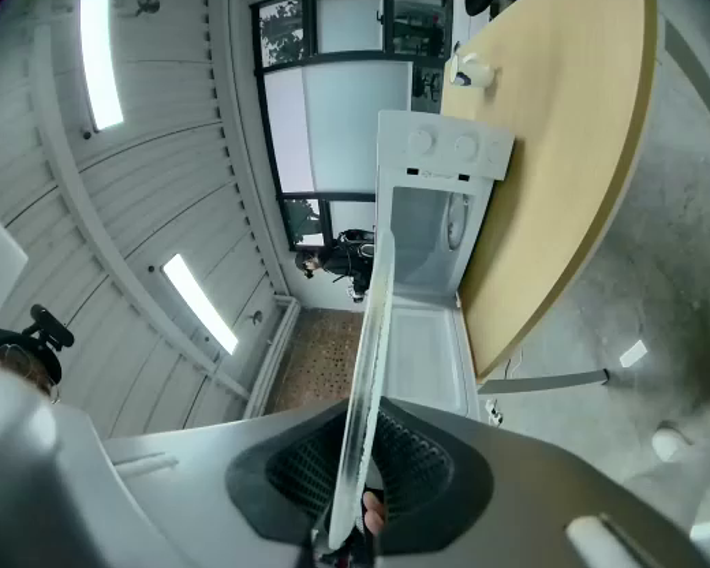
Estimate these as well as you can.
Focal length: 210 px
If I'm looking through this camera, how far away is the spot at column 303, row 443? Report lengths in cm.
6.4 cm.

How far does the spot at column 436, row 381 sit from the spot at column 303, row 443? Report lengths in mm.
396 mm.

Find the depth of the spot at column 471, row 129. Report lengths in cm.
27.2 cm.

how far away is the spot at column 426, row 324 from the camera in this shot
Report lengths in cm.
49.1 cm.

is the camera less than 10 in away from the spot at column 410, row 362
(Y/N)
N.

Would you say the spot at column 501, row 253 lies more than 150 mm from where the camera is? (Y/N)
Y.

